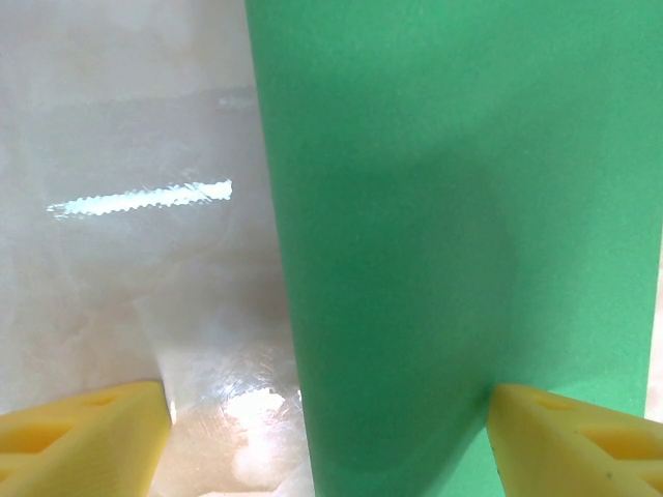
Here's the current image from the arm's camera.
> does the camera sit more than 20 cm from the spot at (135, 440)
no
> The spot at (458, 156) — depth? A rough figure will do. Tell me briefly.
Depth: 8 cm.
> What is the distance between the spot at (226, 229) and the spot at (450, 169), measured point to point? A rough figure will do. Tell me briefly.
approx 5 cm
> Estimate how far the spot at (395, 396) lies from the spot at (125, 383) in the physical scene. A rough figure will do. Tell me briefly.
Roughly 6 cm in a straight line.
